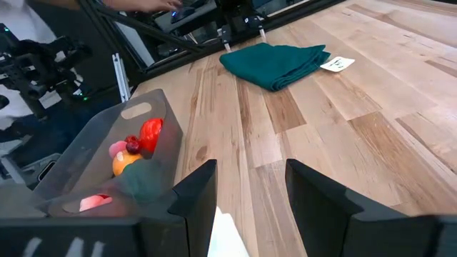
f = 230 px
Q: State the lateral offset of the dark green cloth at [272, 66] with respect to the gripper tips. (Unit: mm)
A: right: 66
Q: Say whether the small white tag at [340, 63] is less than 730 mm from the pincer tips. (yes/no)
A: Yes.
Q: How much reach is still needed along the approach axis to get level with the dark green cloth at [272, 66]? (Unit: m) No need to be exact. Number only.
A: 0.38
